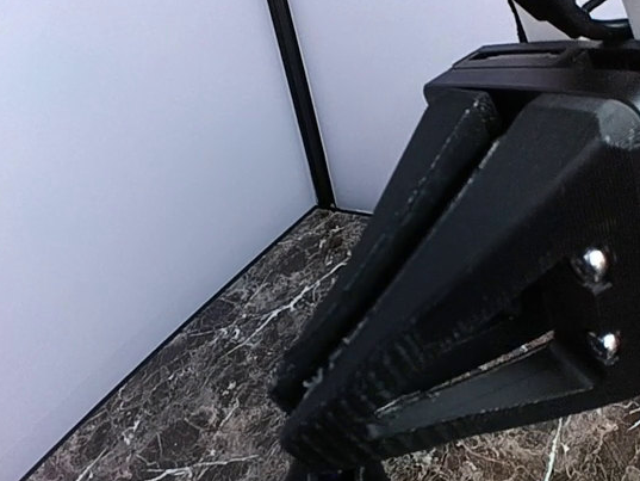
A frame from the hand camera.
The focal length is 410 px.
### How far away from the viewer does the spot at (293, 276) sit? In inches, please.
Its depth is about 28.6 in.

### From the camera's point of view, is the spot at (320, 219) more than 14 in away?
yes

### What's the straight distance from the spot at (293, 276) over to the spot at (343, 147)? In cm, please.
Roughly 33.2 cm in a straight line.

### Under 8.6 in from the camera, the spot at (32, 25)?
no

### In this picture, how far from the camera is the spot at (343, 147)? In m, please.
Its depth is about 0.893 m.

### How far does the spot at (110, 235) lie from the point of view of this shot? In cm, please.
Its depth is about 57.7 cm.

